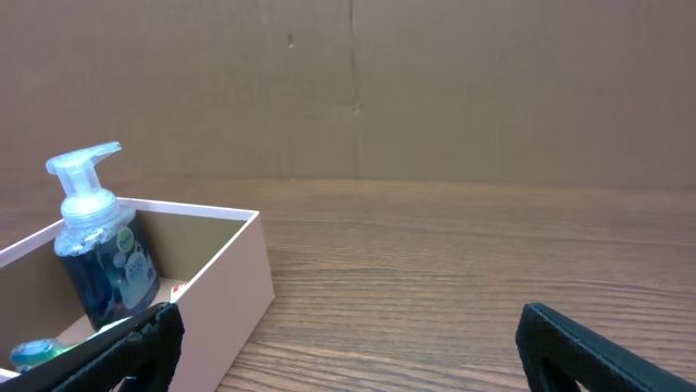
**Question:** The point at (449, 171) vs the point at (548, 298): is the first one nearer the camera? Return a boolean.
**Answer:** False

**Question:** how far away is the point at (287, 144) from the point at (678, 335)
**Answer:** About 55.7 centimetres.

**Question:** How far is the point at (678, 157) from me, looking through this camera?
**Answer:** I'd estimate 52.6 centimetres.

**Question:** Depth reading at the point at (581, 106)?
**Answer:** Estimated at 51.9 centimetres.

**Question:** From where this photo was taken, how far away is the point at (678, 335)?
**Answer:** 30.4 centimetres from the camera.

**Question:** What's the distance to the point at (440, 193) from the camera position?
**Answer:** Roughly 57.5 centimetres from the viewpoint.

